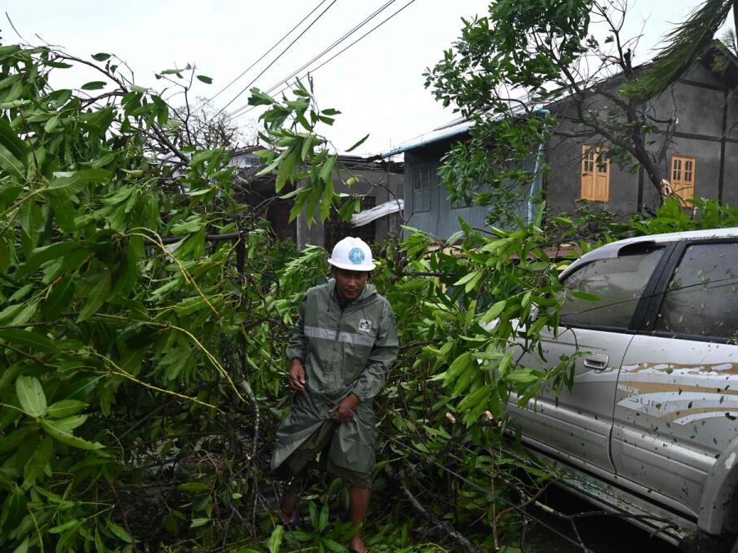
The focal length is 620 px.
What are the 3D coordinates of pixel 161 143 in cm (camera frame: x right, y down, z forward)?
(-128, -82, 392)

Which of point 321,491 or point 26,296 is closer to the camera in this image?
point 26,296

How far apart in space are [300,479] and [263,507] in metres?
0.32

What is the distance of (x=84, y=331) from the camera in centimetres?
264

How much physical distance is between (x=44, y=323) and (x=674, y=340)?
2721mm

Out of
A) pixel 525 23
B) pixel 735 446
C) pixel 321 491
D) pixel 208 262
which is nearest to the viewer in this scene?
pixel 735 446

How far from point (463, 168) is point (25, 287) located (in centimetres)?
639

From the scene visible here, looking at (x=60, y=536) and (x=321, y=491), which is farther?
(x=321, y=491)

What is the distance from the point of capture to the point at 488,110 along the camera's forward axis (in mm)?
8162

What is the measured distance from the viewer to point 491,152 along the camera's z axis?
831 centimetres

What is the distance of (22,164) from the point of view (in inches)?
85.8

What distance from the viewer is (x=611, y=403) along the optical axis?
3.23m

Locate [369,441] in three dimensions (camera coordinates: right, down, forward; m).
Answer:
(0.00, 0.89, 3.35)

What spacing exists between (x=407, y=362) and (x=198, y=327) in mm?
1641

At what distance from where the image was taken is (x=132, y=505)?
3.31m

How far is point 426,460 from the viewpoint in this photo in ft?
11.9

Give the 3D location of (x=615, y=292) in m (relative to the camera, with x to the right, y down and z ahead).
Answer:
(1.43, 0.10, 3.54)

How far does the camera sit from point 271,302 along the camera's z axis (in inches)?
148

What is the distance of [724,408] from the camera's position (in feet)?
8.54

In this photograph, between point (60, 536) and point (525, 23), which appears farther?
point (525, 23)

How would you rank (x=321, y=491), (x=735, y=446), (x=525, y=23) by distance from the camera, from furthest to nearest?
(x=525, y=23) → (x=321, y=491) → (x=735, y=446)

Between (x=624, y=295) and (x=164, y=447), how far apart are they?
108 inches

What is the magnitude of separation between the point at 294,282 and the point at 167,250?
2.14 m
